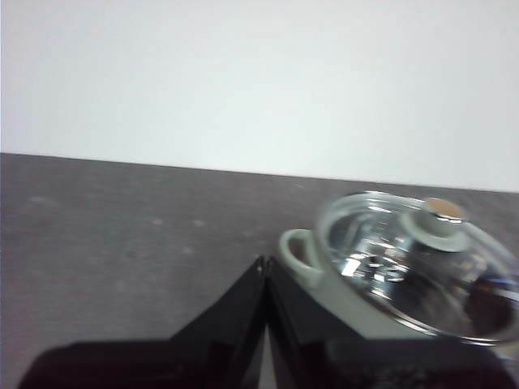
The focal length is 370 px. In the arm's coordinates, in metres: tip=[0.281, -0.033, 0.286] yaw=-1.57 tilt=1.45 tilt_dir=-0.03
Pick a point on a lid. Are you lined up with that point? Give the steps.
Lid: pixel (411, 254)
Spot straight below the gripper: below the picture
Error right in the picture ≈ 0.182 m
Error up in the picture ≈ 0.214 m
Picture right, in the arm's axes = (cos(yaw), sin(yaw)) = (cos(-1.57), sin(-1.57)) = (0.001, -1.000)
Picture up, in the arm's axes = (-sin(yaw), cos(yaw)) = (1.000, 0.001)
Move = error right × picture right + error up × picture up = 0.182 × (0.001, -1.000) + 0.214 × (1.000, 0.001) = (0.214, -0.182) m
Target = tip + move = (0.281, -0.033) + (0.214, -0.182) = (0.495, -0.215) m
Length of the move = √(0.214² + (-0.182)²) = 0.281 m
Lined up (within 0.02 m)? 0.281 ≥ 0.02, so no
